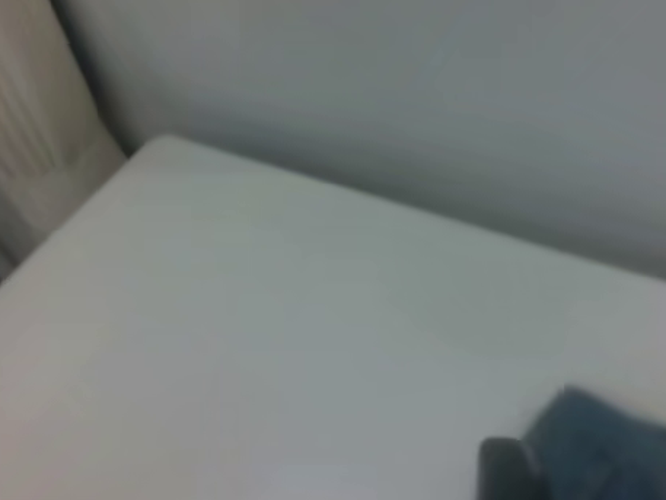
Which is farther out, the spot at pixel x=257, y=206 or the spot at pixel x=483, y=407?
The spot at pixel x=257, y=206
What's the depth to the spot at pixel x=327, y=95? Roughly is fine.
101 cm
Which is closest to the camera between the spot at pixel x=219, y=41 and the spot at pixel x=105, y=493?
The spot at pixel x=105, y=493
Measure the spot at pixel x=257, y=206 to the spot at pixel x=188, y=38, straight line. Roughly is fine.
22 cm
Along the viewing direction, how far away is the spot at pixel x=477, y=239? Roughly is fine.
94 cm
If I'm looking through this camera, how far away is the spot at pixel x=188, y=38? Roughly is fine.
107 cm
